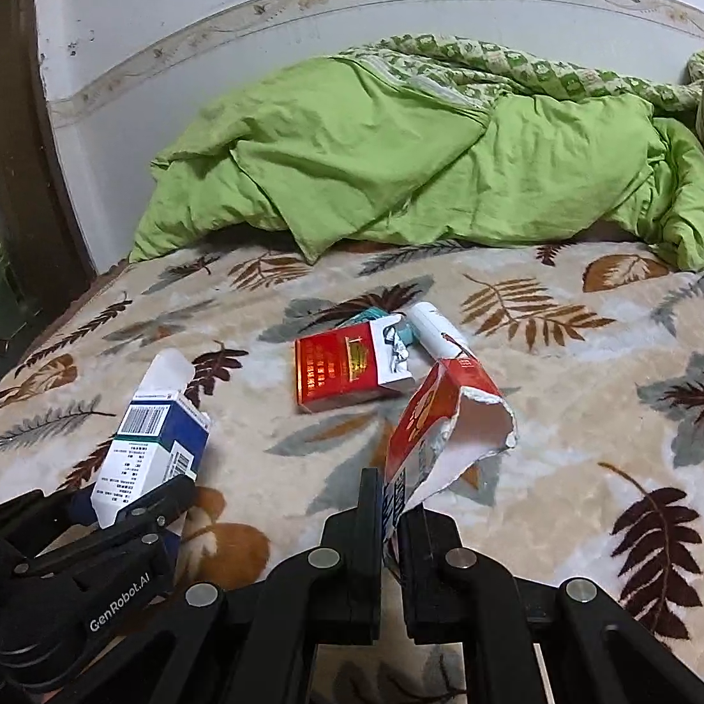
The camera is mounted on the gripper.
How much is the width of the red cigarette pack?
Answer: 2.3 inches.
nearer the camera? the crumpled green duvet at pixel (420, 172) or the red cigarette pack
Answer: The red cigarette pack.
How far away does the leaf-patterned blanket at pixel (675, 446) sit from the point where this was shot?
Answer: 8.3 inches.
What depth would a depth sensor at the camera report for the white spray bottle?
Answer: 12.3 inches.
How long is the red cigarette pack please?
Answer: 3.4 inches.
